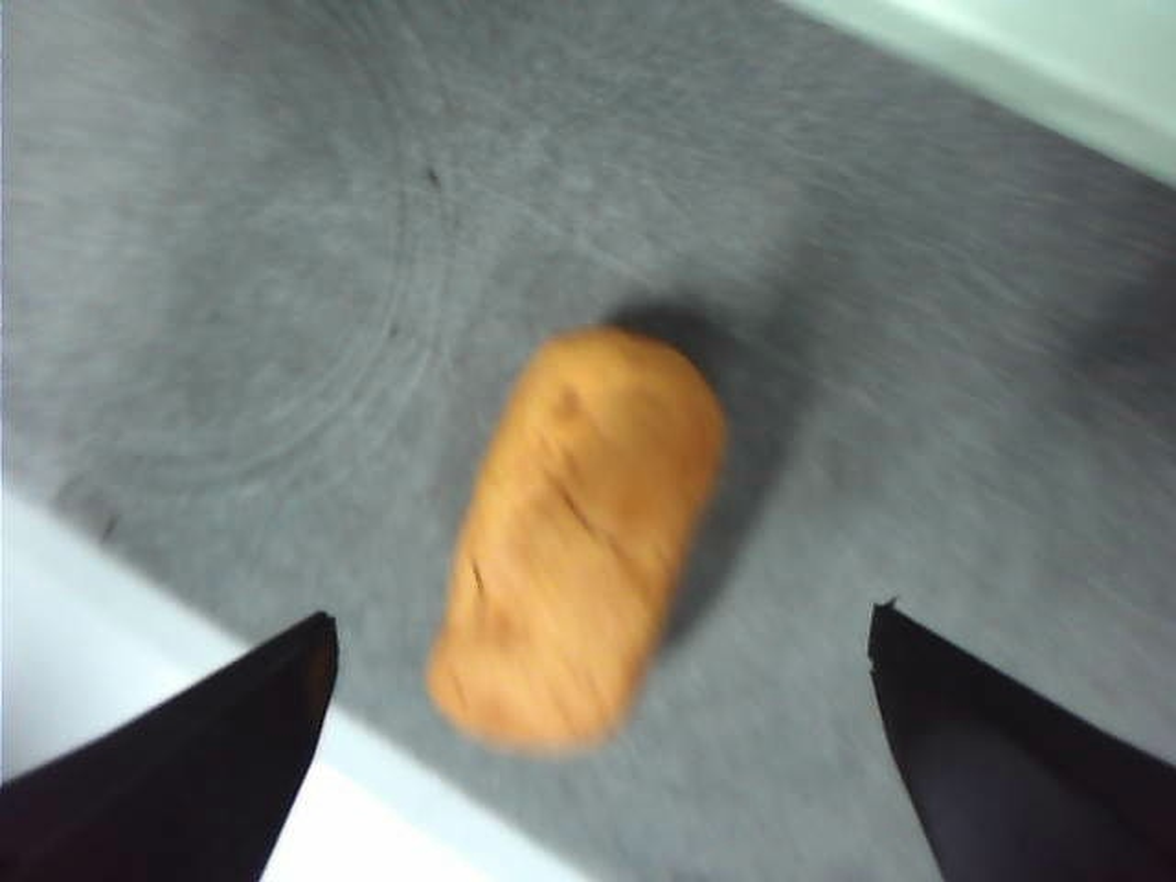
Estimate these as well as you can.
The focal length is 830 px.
the orange-brown rough-skinned potato located at x=607, y=449 width, estimated	0.045 meters
